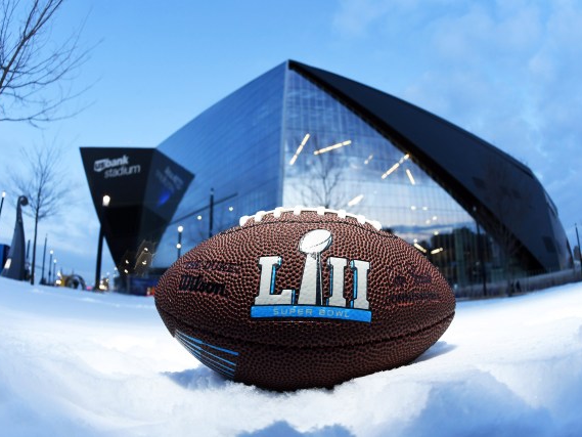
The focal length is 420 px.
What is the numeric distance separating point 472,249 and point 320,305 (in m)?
39.6

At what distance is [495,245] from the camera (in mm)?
38340

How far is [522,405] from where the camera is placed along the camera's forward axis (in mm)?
1792

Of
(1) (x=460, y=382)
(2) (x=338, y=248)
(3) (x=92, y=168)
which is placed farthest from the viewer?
(3) (x=92, y=168)

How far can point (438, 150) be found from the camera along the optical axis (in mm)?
38014

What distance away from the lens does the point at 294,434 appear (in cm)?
188

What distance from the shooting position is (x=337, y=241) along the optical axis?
2.76 meters

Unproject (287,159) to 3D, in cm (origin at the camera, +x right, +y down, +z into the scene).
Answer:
(-24, -482, 3445)

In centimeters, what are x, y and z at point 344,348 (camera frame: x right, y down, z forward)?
(32, 78, 254)

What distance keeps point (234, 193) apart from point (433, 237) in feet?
61.2

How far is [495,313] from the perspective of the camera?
5.71 metres

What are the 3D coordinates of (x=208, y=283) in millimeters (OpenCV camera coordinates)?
(-538, 425, 2766)

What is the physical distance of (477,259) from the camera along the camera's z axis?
125 ft

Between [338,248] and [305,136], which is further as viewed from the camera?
[305,136]

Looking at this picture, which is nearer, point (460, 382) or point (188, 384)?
point (460, 382)

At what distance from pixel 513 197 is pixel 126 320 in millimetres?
39567

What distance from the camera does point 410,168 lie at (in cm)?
3822

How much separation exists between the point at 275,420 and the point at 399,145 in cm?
3830

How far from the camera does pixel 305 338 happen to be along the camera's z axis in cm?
250

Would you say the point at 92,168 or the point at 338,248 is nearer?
the point at 338,248

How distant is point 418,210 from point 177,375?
3676cm

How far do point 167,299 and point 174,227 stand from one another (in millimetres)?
50067

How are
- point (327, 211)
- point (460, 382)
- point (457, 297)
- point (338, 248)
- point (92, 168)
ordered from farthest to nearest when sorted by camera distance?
point (92, 168)
point (457, 297)
point (327, 211)
point (338, 248)
point (460, 382)
